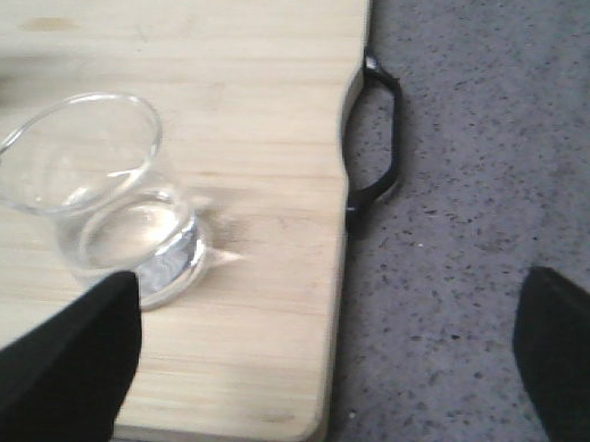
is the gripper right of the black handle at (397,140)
no
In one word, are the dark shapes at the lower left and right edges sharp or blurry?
Blurry
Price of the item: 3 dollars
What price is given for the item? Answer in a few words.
3 dollars
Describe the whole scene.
A clear, empty-looking glass stands on a pale wooden board with a black handle on its edge. The board rests on a dark, speckled grey surface. Two dark, blurry shapes, likely the gripper's fingers, come in from the lower left and right.
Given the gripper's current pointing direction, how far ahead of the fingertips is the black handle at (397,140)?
0.14 m
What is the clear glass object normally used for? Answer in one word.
Drinking
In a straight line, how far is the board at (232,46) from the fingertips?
0.21 m
